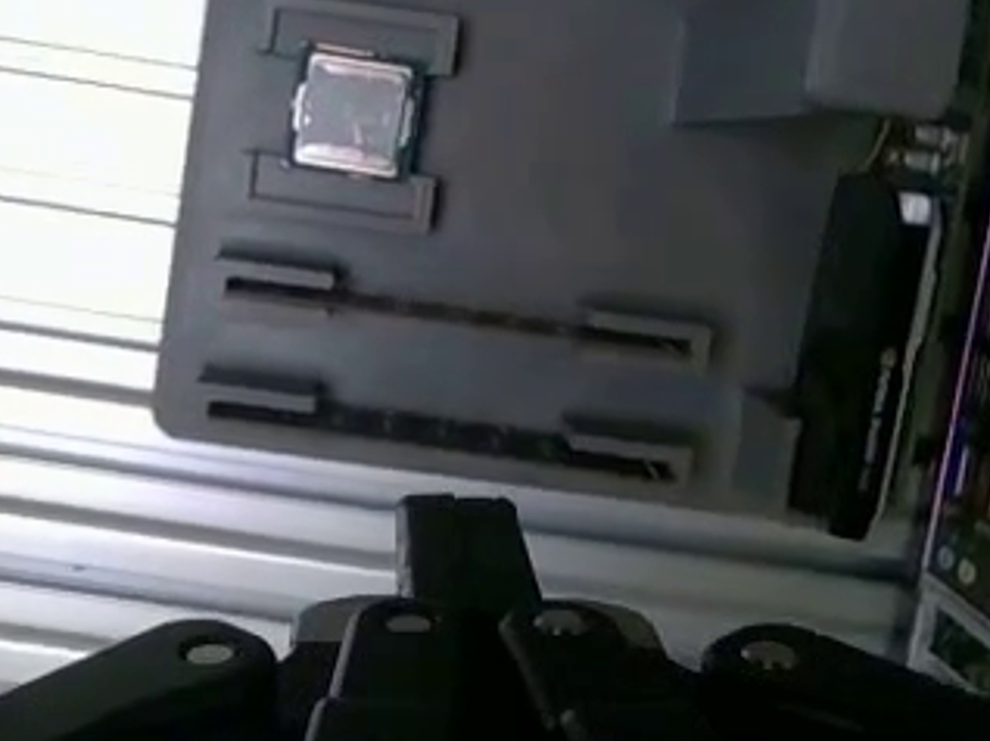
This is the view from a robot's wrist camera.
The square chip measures 0.04 meters across.
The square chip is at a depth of 0.36 meters.
